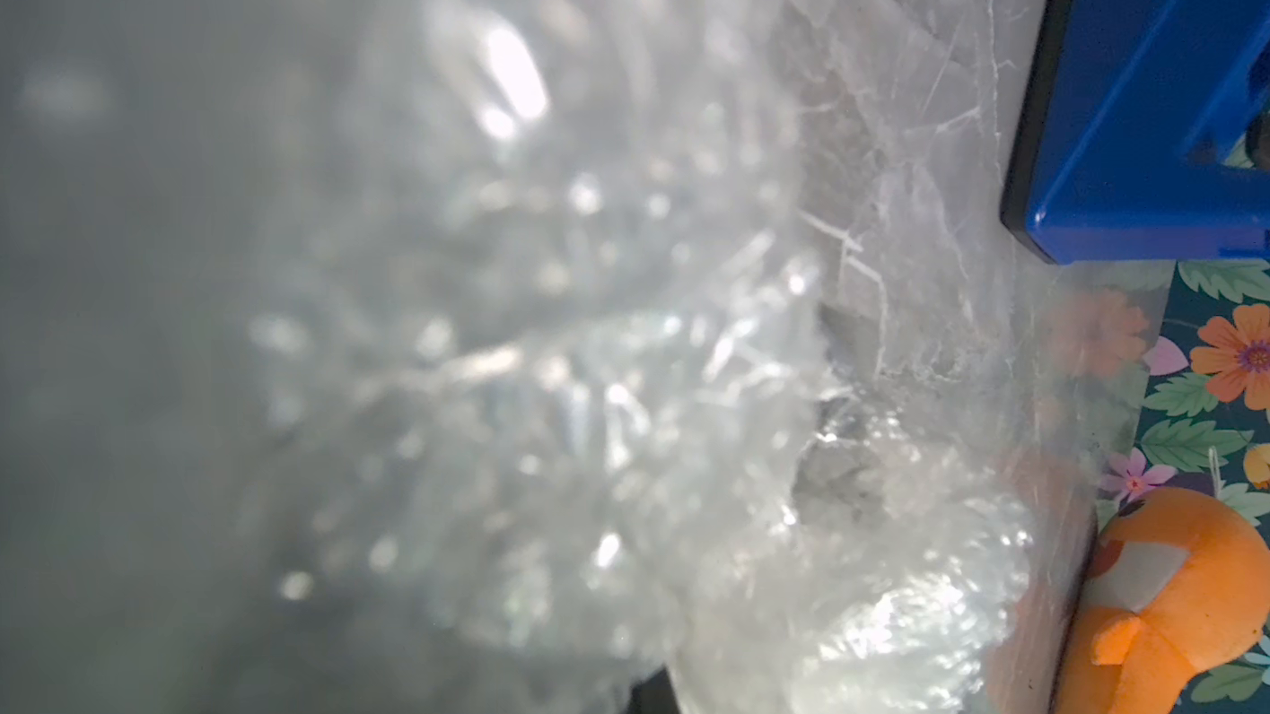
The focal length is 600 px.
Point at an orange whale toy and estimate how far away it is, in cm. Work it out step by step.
Location: (1176, 599)
Edges: (1054, 698), (1249, 523)
Apparent size = sqrt((1249 - 1054)^2 + (698 - 523)^2) = 262 px
Physical size: about 18.0 cm
Depth = focal length * physical size / apparent size = 600 * 18.0 / 262 = 41.2 cm
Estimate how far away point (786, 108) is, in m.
0.11
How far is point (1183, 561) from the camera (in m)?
0.42
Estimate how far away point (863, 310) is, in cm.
14.5
